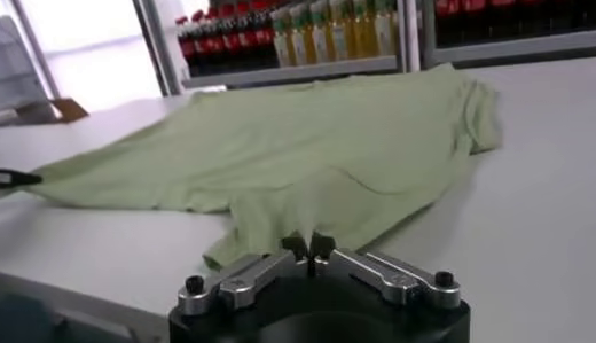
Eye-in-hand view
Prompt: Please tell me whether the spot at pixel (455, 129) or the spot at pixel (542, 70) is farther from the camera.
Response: the spot at pixel (542, 70)

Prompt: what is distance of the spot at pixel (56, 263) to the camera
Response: 0.333 metres

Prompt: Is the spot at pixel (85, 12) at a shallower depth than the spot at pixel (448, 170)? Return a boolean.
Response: false

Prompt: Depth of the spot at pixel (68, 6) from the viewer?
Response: 2.539 metres

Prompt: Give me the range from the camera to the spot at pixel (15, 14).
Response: 2.738 metres

